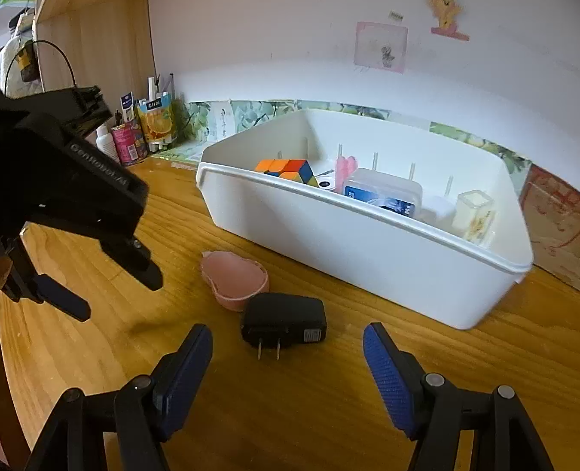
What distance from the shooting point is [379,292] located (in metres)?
0.203

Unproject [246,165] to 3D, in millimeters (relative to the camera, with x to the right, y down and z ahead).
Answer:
(-54, -89, 326)

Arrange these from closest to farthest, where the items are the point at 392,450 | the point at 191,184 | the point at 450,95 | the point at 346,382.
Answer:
the point at 392,450 → the point at 346,382 → the point at 450,95 → the point at 191,184

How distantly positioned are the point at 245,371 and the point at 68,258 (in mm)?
301

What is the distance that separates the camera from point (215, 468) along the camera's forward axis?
0.357 ft

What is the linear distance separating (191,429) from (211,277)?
4.88 inches

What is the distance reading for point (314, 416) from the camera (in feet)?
0.452

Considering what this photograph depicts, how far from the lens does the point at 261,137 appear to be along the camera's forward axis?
13.16 inches

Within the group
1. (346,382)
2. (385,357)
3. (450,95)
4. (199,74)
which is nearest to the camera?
(385,357)

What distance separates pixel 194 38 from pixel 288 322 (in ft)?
1.886

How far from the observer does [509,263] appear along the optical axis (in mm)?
118

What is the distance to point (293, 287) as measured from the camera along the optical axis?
22.4cm

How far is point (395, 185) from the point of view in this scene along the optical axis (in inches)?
7.04

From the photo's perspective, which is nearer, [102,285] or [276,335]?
[276,335]

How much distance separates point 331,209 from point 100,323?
230 millimetres

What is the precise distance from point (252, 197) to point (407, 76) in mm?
271

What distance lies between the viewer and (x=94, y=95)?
12.5 centimetres

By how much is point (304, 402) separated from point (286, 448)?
0.034 m

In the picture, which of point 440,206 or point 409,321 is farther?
point 440,206

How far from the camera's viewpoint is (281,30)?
1.101ft

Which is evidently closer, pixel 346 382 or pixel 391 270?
pixel 346 382

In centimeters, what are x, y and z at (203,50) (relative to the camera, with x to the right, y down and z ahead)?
(-17.4, -38.6, 42.8)

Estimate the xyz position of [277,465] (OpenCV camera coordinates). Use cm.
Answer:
(-0.7, 13.4, 11.2)
